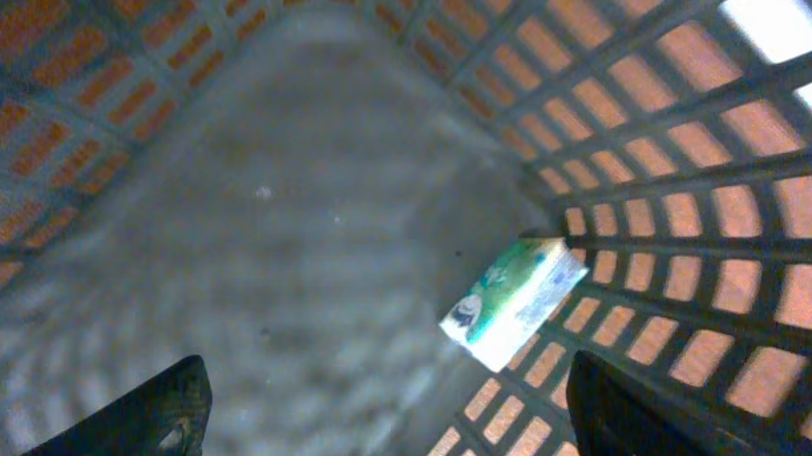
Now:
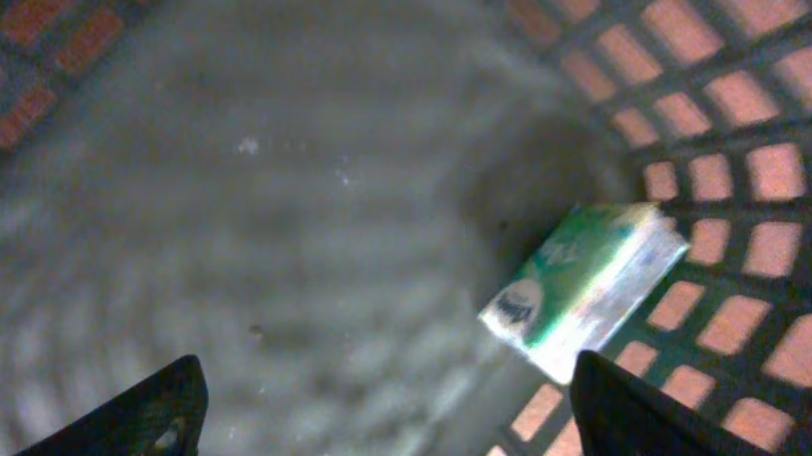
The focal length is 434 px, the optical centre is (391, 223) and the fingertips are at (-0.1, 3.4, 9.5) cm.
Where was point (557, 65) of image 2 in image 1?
[496, 135]
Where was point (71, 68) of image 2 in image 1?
[140, 137]
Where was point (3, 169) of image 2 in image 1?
[87, 208]
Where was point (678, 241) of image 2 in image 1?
[579, 266]
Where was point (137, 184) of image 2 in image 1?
[180, 219]
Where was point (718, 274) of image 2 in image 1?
[608, 291]
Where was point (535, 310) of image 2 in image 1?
[475, 317]
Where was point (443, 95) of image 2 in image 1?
[411, 155]
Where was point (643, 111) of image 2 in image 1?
[558, 170]
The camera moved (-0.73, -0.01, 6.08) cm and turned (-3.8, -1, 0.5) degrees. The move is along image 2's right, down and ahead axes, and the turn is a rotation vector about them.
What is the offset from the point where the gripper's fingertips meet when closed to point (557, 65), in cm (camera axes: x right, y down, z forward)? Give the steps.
Same point in image 1: (496, 135)
Lens distortion: small
With the camera's turn undone = (496, 135) rotated by (3.8, 1, -0.5) degrees = (505, 103)
Shift in x = 505 - 557 = -52 px
Pixels from centre = 505 - 391 = 114 px
Depth = (focal length * move right - pixels from centre * move ahead) / shift = (434 * (-0.73) - 114 * 6.08) / (-52) = (-316.82 - 693.12) / (-52) = -1009.94 / (-52) = 19.4 cm
Right of the camera = (x - centre x) * depth / focal length = (557 - 391) * 19.4 / 434 = 7.4 cm
Down from the camera = (y - centre y) * depth / focal length = (65 - 223) * 19.4 / 434 = -7.1 cm
Offset = (right, down, depth) - fingertips = (7.4, -7.1, 19.4) - (-0.1, 3.4, 9.5) = (7.5, -10.5, 9.9) cm
Between the fingers? no
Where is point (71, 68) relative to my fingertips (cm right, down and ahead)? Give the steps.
Same point in image 1: (140, 137)
Lens distortion: small
With the camera's turn undone = (140, 137) rotated by (3.8, 1, -0.5) degrees = (145, 110)
Shift in x = 145 - 71 = 74 px
Pixels from centre = 145 - 391 = -246 px
Depth = (focal length * move right - pixels from centre * move ahead) / shift = (434 * (-0.73) - (-246) * 6.08) / 74 = (-316.82 - (-1495.68)) / 74 = 1178.86 / 74 = 15.9 cm
Right of the camera ≈ -11.9 cm
Down from the camera ≈ -5.8 cm
Offset = (right, down, depth) - fingertips = (-11.9, -5.8, 15.9) - (-0.1, 3.4, 9.5) = (-11.8, -9.2, 6.4) cm
Between the fingers? no
